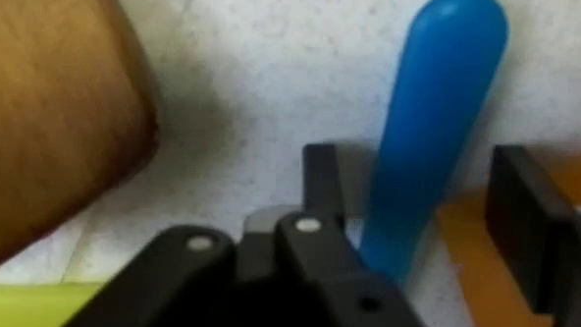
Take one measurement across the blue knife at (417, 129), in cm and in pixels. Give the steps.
Real span ~ 2.0 cm
Edges: (386, 117), (465, 148)
Apparent span = sqrt((465 - 386)**2 + (148 - 117)**2) = 85 px
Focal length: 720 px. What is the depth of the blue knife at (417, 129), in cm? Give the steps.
Depth = focal length * real span / apparent span = 720 * 2.0 / 85 = 16.9 cm
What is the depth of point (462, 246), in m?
0.172
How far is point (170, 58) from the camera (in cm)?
16.1
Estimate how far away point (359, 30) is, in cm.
15.9
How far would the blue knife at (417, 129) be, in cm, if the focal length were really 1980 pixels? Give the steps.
Depth = focal length * real span / apparent span = 1980 * 2.0 / 85 = 46.6 cm
